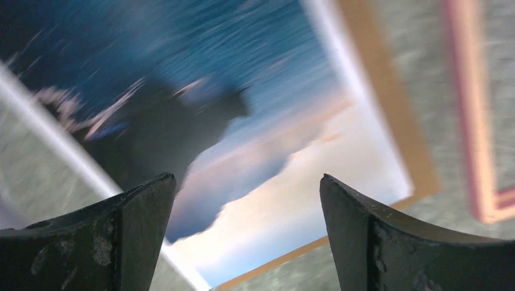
the pink frame rail near column 467, row 121 L/R of the gripper ... right
TCP advance needed to reach the pink frame rail near column 467, row 121 ... 115 mm
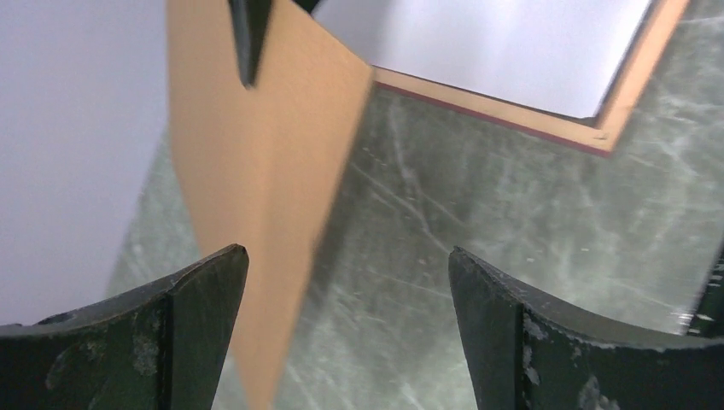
the board near column 255, row 171 L/R of the gripper ... left
TCP advance needed to reach the board near column 255, row 171 ... 75 mm
